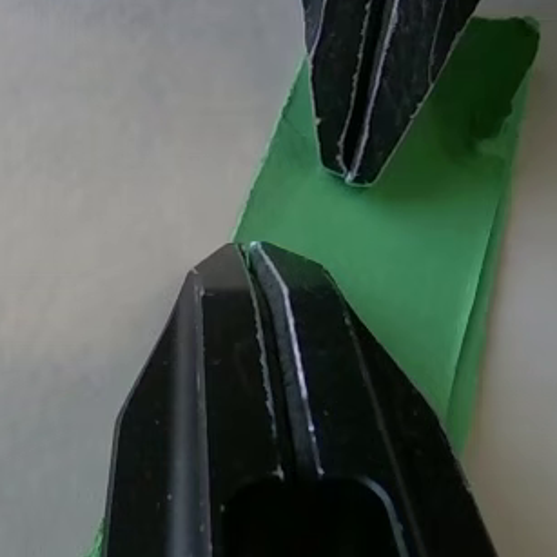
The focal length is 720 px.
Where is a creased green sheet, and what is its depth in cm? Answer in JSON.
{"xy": [407, 244], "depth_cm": 10.5}
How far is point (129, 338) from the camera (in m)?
0.10
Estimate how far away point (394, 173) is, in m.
0.11
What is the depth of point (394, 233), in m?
0.11
